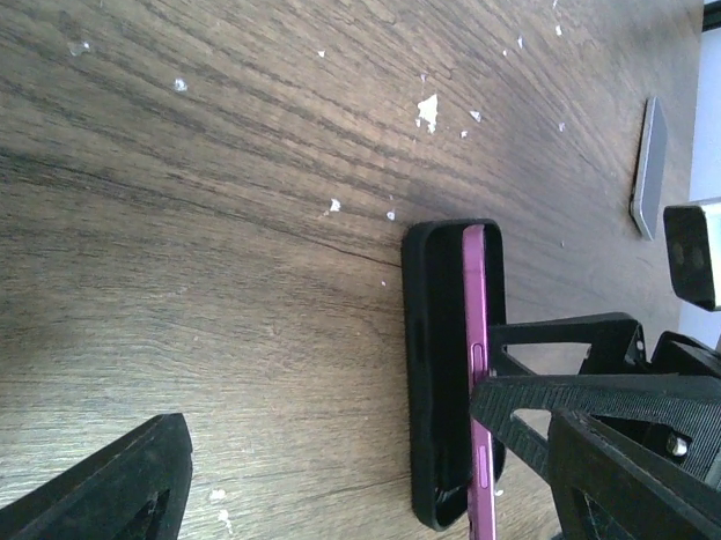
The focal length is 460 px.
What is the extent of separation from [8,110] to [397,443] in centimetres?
18.7

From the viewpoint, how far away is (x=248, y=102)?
0.493 ft

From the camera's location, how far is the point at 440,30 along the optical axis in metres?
0.22

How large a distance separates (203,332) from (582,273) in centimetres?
32.2

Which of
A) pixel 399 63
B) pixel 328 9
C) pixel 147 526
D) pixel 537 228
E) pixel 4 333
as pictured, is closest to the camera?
pixel 147 526

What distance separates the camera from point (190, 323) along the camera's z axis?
139mm

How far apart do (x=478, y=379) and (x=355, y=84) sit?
12.6 cm

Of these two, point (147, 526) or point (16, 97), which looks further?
point (16, 97)

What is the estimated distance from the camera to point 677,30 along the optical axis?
0.57 m

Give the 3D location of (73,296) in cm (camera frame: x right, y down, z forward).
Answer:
(-7.4, 0.7, 11.7)

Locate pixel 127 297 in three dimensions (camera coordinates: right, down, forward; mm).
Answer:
(-65, 8, 126)

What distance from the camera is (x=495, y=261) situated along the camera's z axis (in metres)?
0.25

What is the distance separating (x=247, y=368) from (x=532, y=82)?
0.26 meters

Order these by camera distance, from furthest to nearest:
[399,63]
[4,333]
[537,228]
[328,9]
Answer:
[537,228]
[399,63]
[328,9]
[4,333]

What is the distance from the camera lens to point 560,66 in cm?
32.4

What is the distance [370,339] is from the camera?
0.20m

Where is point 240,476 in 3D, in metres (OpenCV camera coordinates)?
(-0.041, 0.070, 0.153)

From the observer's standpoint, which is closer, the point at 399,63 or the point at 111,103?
the point at 111,103

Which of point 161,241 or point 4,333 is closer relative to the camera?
point 4,333

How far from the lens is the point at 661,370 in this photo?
0.19 m

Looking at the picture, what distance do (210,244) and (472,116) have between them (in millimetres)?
167

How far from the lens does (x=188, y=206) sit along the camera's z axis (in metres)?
0.14

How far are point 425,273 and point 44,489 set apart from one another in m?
0.16
